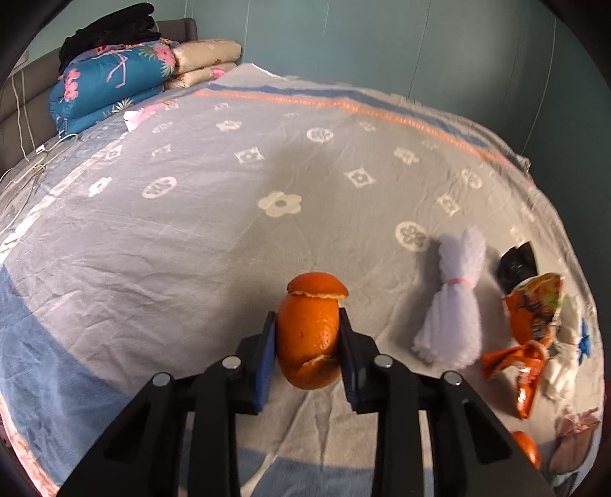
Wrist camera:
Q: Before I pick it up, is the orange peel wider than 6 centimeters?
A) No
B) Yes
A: A
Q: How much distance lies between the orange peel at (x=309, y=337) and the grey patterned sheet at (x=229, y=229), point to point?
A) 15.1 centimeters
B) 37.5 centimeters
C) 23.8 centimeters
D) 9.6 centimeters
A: A
